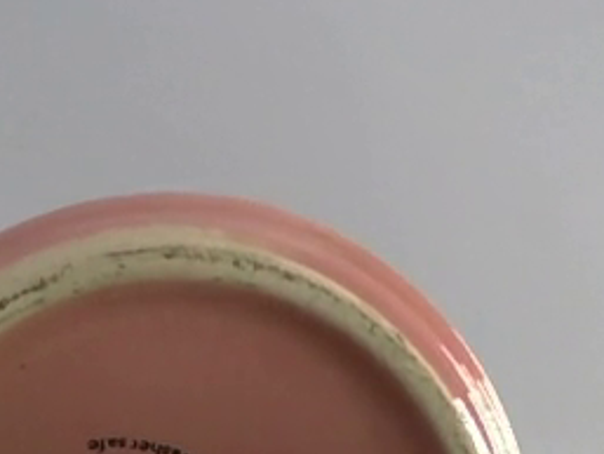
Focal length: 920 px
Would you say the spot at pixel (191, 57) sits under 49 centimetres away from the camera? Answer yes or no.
No.

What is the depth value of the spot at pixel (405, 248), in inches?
31 inches.

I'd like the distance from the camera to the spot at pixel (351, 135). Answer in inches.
31 inches.

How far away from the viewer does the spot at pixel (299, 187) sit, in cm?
80 centimetres.

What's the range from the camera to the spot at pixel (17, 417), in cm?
9 centimetres.

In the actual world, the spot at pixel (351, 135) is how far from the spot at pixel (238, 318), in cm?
70 centimetres.

